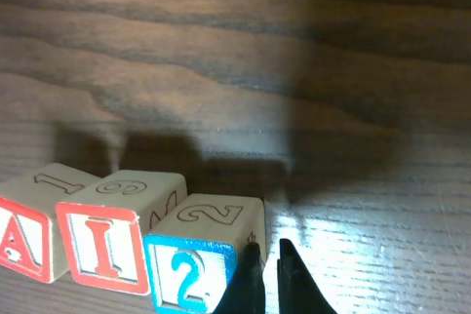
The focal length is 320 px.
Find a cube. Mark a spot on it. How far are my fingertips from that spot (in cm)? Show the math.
Where the fingertips would meet: at (260, 269), depth ~ 9.5 cm
Cube: at (22, 241), depth ~ 10.6 cm
Forward = object depth - fingertip depth = 10.6 - 9.5 = 1.1 cm
Right of the fingertips ~ -8.1 cm
Down from the fingertips ~ -0.5 cm
Total distance = sqrt(forward**2 + right**2 + down**2) = sqrt(1.1**2 + (-8.1)**2 + (-0.5)**2) = 8.2 cm
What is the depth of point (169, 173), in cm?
11.9
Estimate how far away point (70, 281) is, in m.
0.15
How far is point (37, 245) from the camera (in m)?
0.10
